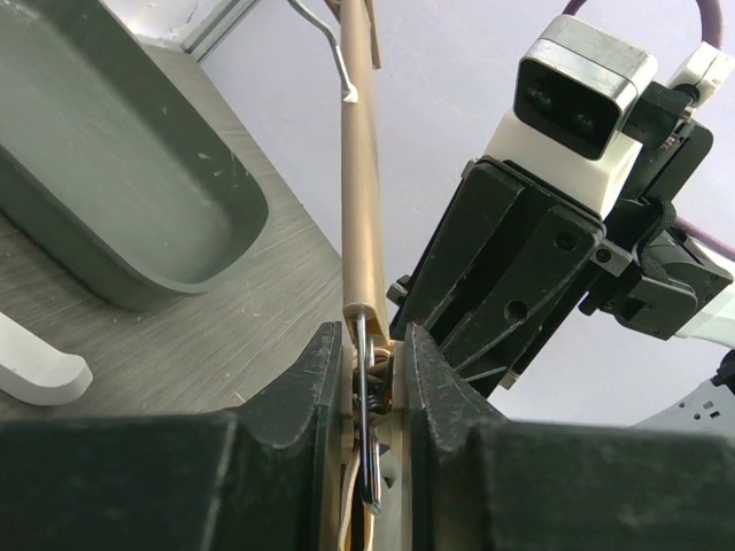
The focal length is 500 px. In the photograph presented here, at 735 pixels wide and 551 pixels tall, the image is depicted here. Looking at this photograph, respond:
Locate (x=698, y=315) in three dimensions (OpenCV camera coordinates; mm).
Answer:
(212, 25, 310)

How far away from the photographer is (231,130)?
0.73 metres

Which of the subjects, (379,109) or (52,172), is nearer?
(52,172)

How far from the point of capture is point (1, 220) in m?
0.35

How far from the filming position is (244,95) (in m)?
0.81

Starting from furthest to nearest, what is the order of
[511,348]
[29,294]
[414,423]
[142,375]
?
1. [142,375]
2. [29,294]
3. [511,348]
4. [414,423]

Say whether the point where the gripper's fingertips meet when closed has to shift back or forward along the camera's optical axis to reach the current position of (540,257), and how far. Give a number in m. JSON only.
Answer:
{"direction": "forward", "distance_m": 0.046}

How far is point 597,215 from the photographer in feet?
0.67

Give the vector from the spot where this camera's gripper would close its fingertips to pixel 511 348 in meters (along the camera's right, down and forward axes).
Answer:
(0.063, 0.013, 0.068)

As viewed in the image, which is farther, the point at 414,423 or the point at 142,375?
the point at 142,375

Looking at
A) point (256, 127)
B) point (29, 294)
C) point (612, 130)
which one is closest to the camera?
point (612, 130)

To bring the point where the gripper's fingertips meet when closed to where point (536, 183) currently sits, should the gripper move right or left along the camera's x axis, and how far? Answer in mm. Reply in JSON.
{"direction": "right", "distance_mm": 72}

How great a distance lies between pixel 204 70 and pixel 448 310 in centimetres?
75.9

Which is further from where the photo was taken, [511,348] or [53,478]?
[511,348]

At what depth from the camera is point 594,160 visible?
0.20 m

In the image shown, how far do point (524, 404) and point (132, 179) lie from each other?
0.69 metres

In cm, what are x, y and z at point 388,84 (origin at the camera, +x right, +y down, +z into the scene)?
(3.3, -29.2, 75.8)

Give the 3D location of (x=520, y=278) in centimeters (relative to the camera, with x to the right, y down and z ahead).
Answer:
(6.1, 0.1, 19.7)

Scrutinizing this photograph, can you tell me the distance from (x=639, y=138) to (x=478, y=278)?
0.275 ft

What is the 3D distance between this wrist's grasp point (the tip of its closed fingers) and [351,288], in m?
0.02

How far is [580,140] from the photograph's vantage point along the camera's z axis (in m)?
0.20

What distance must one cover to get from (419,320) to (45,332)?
270 mm

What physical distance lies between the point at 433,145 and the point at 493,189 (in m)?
0.58

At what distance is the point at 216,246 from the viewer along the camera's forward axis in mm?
526

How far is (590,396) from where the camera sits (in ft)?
2.65

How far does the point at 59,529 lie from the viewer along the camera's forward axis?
3.1 cm

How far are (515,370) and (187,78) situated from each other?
2.185 feet
